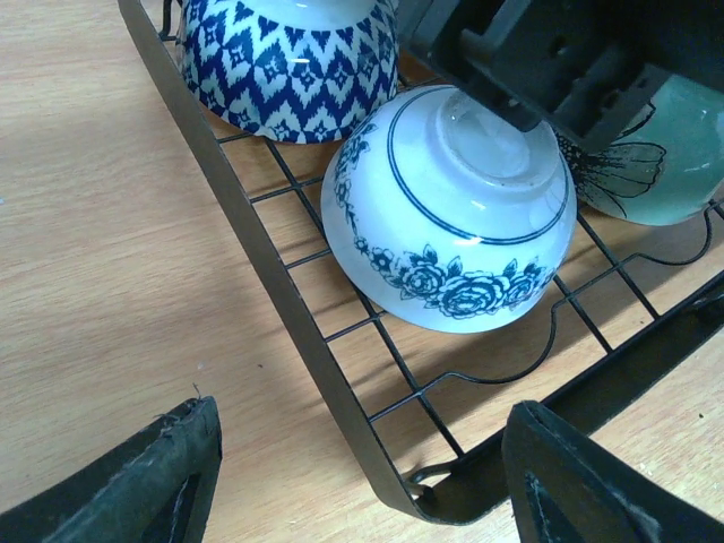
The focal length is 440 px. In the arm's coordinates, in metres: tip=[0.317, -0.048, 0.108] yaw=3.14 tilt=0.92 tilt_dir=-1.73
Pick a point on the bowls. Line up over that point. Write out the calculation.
Bowls: pixel (453, 215)
Where the gripper would land: (315, 451)
Gap right in the image ≈ 0.038 m
Gap up in the image ≈ 0.074 m
Image right, in the arm's axes = (cos(yaw), sin(yaw)) = (cos(3.14), sin(3.14)) = (-1.000, 0.002)
Image up, in the arm's axes = (-sin(yaw), cos(yaw)) = (-0.002, -1.000)
Move = gap right · image right + gap up · image up = 0.038 · (-1.000, 0.002) + 0.074 · (-0.002, -1.000) = (-0.038, -0.074) m
Goal = tip + move = (0.317, -0.048) + (-0.038, -0.074) = (0.279, -0.122) m
Length of the move = √((-0.038)² + (-0.074)²) = 0.083 m
Lined up to begin with (within 0.02 m)? 0.083 ≥ 0.02, so no
